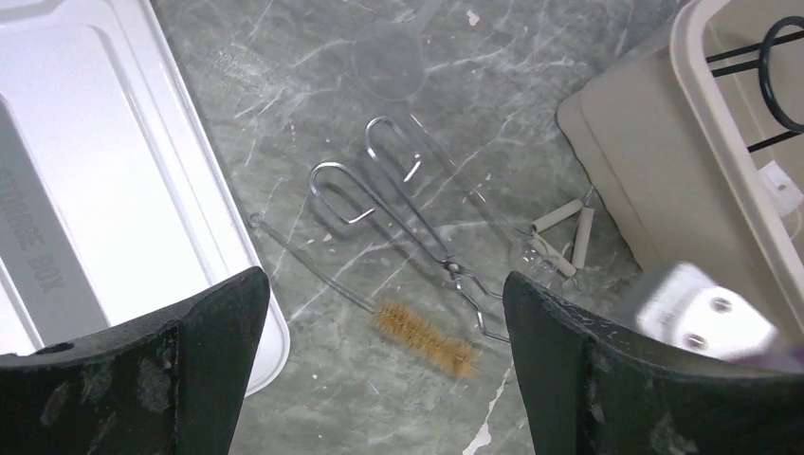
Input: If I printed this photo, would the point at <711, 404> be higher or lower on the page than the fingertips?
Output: The point at <711, 404> is lower in the photo.
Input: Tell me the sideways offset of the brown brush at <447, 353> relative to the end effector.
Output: That's 0.042 meters right.
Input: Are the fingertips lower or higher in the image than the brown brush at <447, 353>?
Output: In the image, the fingertips appear higher than the brown brush at <447, 353>.
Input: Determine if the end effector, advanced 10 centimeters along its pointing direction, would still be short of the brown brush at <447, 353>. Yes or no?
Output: No
